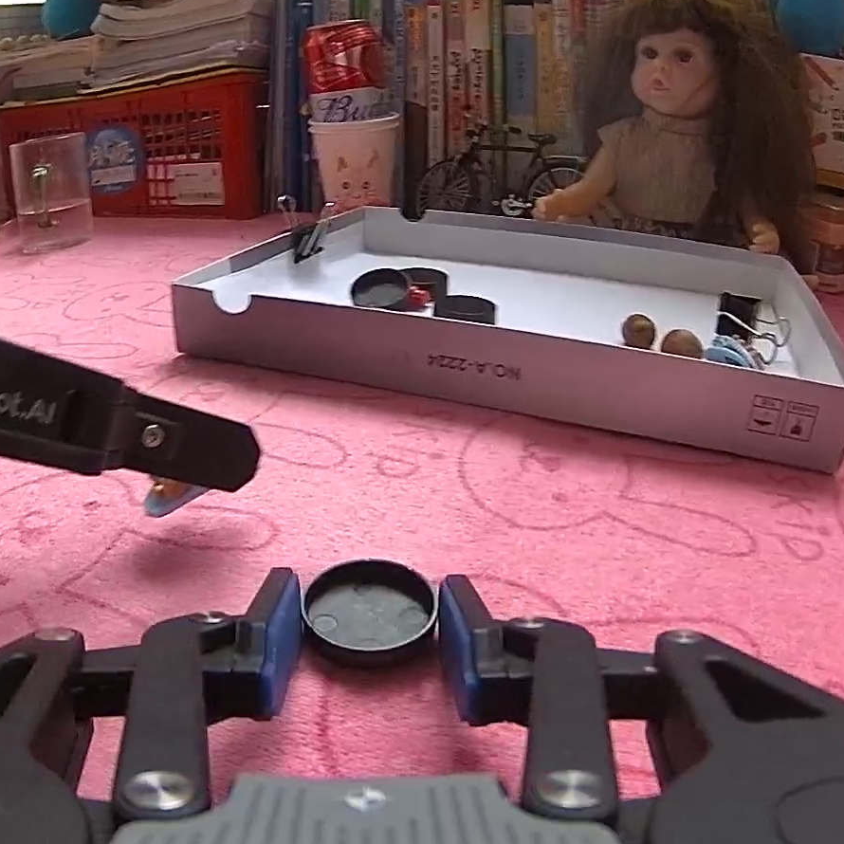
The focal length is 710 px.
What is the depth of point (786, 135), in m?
0.396
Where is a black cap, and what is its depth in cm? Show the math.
Position in the image: (370, 615)
Opposite edges: (370, 559), (370, 668)
Size in pixels = 668 − 559 = 109 px
Physical size ≈ 2.6 cm
Depth = focal length × physical size / size in pixels = 710 × 2.6 / 109 = 16.9 cm
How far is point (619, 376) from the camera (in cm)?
25.1
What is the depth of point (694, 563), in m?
0.192
